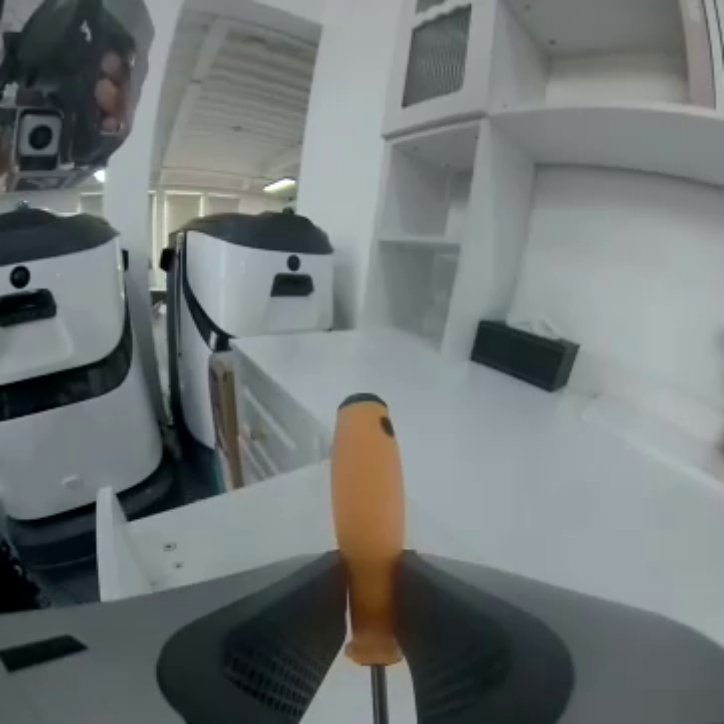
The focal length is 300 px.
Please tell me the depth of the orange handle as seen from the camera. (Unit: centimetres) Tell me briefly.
It's roughly 10.8 cm from the lens.

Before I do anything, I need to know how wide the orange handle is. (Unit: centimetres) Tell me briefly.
roughly 2.4 cm

